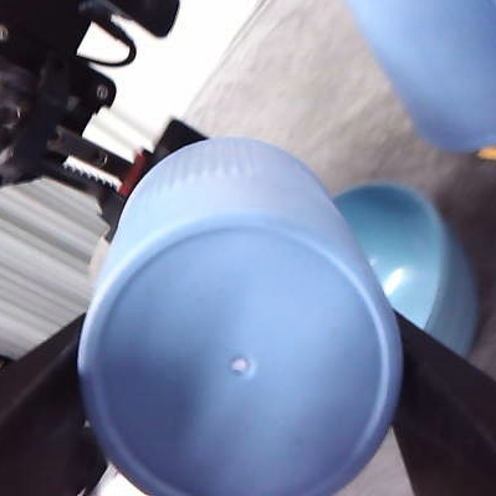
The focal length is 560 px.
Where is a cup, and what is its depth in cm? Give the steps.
Position in the image: (240, 352)
Edges: (87, 316), (393, 316)
Apparent span = 393 − 87 = 306 px
Actual span ≈ 5.1 cm
Distance = focal length × actual span / apparent span = 560 × 5.1 / 306 = 9.3 cm
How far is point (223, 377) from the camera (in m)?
0.098
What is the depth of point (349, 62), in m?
0.493
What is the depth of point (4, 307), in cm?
143.8
